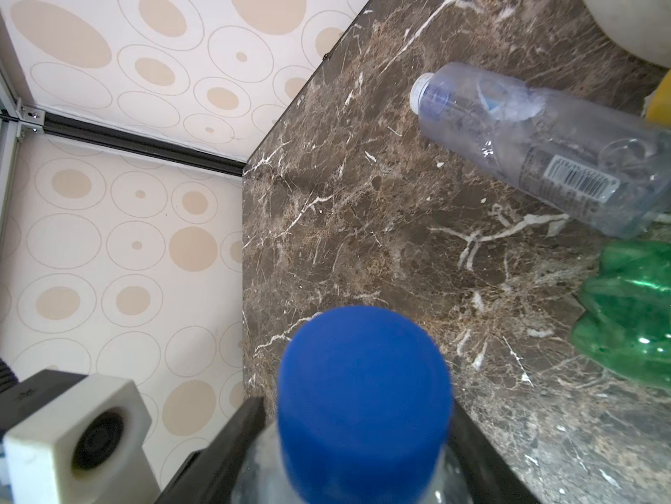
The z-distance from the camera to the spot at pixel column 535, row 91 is 158 mm.
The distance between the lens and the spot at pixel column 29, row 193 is 566 mm.
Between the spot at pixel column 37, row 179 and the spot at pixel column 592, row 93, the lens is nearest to the spot at pixel column 592, row 93.
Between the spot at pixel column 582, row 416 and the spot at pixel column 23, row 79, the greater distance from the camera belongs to the spot at pixel column 23, row 79.
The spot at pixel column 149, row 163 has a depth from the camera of 692 mm.
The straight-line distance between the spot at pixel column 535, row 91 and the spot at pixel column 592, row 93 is 49 mm.
